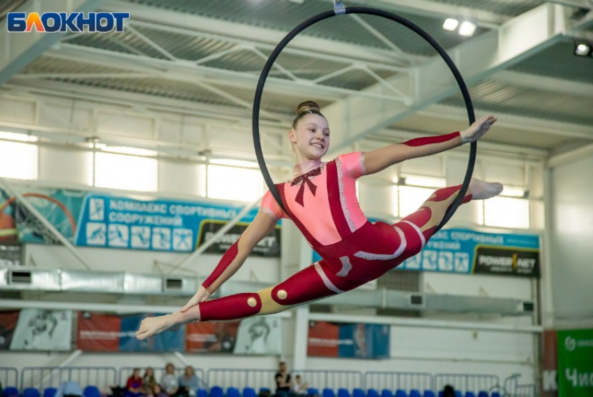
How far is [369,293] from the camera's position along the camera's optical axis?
61.9 feet

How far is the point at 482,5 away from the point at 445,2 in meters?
0.65

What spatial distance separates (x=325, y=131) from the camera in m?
5.13

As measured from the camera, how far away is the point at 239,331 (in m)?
18.6

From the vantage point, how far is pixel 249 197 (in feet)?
62.3

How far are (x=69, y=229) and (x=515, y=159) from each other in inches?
455

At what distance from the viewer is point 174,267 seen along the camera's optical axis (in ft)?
58.2

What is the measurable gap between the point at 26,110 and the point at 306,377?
323 inches

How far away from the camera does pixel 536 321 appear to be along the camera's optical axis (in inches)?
870

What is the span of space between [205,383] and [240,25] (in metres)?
7.54

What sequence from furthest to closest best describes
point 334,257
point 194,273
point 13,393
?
point 194,273, point 13,393, point 334,257

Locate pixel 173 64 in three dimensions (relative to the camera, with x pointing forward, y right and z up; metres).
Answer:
(14.17, -2.03, 2.21)

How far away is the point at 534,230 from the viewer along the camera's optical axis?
2211 cm

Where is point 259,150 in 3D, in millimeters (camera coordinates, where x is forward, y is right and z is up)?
(5039, -215, 281)

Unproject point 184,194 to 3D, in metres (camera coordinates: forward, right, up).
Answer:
(18.44, -2.41, 0.08)

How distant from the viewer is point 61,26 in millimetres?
11297

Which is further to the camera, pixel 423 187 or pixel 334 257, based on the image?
pixel 423 187

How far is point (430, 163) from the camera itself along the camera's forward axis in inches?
834

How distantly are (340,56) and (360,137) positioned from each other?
1638 millimetres

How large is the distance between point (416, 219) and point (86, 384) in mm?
13341

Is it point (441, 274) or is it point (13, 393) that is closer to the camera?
point (13, 393)

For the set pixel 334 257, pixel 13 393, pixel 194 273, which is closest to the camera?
pixel 334 257

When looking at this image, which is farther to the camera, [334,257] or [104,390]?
[104,390]
